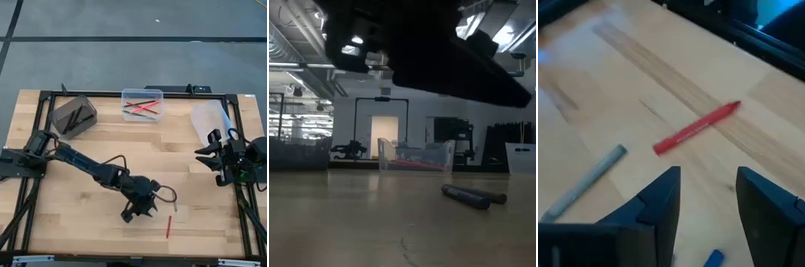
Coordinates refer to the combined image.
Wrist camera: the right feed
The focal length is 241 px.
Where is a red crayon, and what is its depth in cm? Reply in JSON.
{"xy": [697, 127], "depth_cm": 20.9}
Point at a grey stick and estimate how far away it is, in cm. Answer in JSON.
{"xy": [586, 182], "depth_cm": 19.5}
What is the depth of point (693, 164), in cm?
19.5
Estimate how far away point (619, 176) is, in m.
0.199
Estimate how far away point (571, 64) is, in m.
0.287
